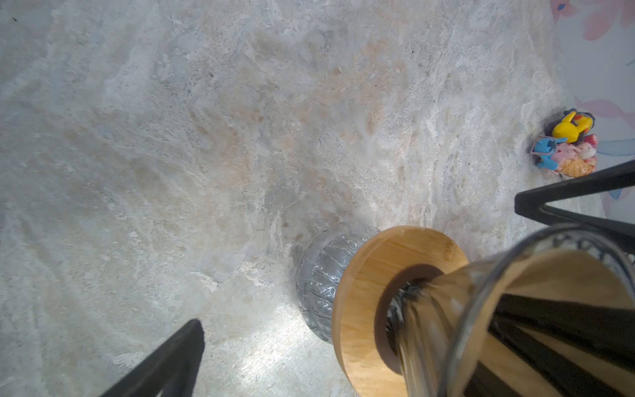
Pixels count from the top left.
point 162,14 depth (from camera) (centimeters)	17.7
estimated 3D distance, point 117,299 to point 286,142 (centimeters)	18.0
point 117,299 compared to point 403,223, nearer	point 117,299
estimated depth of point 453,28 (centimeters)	27.9
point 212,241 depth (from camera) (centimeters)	19.2
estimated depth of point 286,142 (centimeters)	21.2
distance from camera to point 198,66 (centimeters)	18.6
